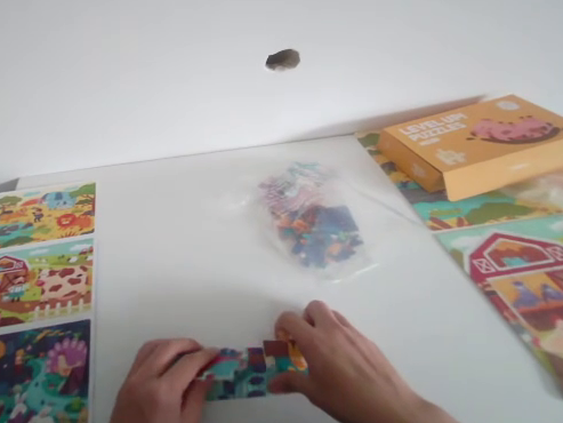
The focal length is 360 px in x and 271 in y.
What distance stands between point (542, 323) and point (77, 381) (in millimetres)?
474

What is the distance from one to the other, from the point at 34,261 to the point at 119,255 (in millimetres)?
113

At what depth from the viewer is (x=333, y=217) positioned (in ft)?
1.637

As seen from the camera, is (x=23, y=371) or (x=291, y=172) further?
(x=291, y=172)

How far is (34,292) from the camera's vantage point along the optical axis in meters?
0.431

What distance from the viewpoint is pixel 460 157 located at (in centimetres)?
51.4

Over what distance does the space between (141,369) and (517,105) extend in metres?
0.643

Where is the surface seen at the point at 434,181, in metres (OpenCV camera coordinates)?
(0.195, -0.058, 0.525)

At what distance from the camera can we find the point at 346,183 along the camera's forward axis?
536mm

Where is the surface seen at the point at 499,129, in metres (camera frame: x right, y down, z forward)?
(0.293, -0.153, 0.541)

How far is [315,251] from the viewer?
1.595 ft

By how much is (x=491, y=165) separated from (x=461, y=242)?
131mm

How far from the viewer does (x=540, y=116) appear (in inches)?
21.85

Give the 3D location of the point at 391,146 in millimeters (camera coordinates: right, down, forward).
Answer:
(160, -127, 558)

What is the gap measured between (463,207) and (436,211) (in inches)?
1.54

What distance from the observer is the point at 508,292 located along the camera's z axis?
1.632 feet

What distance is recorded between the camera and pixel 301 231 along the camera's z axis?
492 millimetres

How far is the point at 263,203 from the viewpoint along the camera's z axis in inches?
19.55

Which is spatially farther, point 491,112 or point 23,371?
point 491,112

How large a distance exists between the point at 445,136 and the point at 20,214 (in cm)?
62.6
